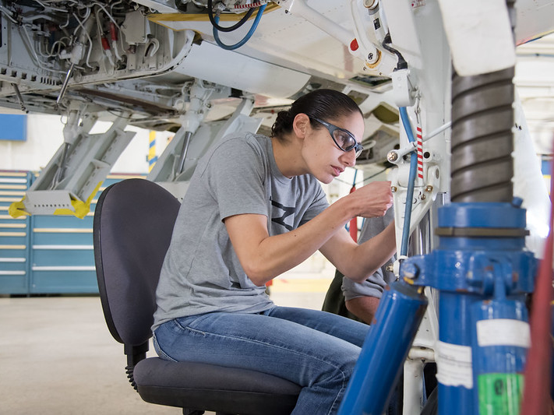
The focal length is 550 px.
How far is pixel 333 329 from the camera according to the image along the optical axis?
4.75ft

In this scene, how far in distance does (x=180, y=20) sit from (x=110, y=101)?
1.42 metres

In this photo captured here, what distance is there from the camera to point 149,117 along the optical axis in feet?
14.8

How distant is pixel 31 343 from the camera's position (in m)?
4.00

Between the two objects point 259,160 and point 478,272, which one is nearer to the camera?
point 478,272

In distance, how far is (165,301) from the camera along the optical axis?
1353 mm

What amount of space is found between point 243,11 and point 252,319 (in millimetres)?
1972

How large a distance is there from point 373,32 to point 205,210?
24.0 inches

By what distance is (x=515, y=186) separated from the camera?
3.56 feet

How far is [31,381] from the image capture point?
3.04m

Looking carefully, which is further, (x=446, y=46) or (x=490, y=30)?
(x=446, y=46)

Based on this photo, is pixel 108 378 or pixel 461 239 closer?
pixel 461 239

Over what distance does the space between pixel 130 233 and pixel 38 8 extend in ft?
8.65

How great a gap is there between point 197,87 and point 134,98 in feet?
1.86

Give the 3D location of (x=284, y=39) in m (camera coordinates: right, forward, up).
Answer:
(0.04, 3.20, 0.99)

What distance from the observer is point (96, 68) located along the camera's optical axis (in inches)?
142

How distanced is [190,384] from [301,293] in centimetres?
580

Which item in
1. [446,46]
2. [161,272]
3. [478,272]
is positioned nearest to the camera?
[478,272]

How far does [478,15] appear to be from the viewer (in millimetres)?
582

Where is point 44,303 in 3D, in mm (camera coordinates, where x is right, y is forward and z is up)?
(-2600, 6174, -1074)

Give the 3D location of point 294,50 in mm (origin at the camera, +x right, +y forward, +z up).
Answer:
(110, 3344, 959)

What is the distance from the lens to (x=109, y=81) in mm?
3510

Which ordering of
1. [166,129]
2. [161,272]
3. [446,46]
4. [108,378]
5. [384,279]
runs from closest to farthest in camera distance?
1. [446,46]
2. [161,272]
3. [384,279]
4. [108,378]
5. [166,129]
